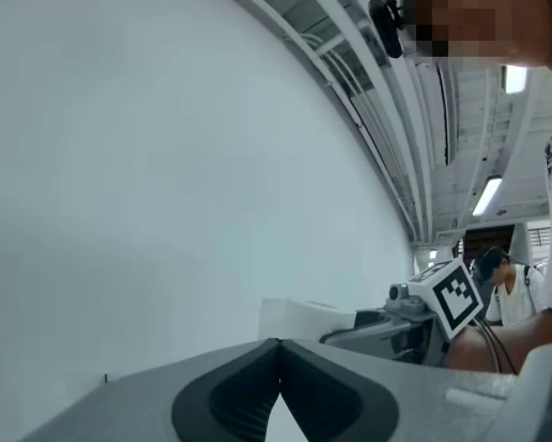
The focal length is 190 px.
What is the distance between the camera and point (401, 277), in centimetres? Estimated at 210.6 cm.
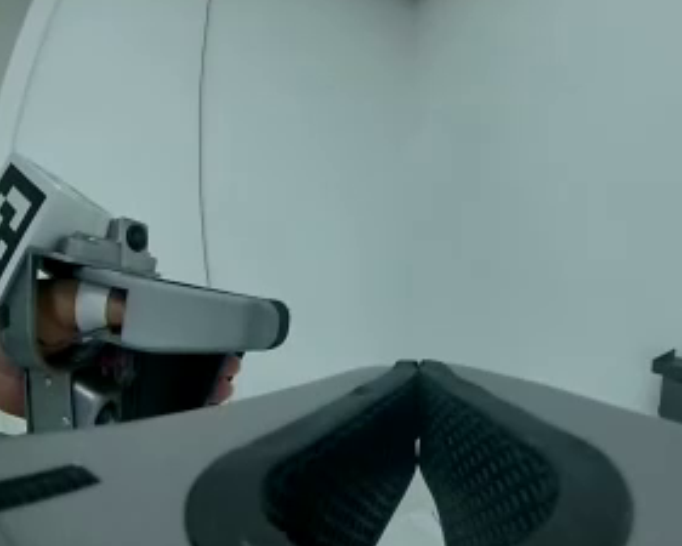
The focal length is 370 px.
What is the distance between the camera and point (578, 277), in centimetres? Estimated at 72.0 cm.
